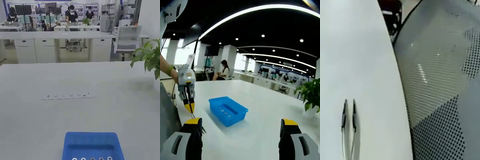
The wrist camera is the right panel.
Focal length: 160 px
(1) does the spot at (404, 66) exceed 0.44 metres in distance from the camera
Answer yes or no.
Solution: no
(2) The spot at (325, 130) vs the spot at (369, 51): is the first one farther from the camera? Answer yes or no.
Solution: no
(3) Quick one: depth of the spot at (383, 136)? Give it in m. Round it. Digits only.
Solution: 0.16
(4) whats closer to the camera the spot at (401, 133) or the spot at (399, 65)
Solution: spot at (401, 133)
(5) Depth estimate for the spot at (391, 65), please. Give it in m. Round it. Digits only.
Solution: 0.26
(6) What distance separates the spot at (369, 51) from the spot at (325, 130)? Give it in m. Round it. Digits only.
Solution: 0.17
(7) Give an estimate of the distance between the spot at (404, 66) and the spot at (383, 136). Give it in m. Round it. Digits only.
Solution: 0.14
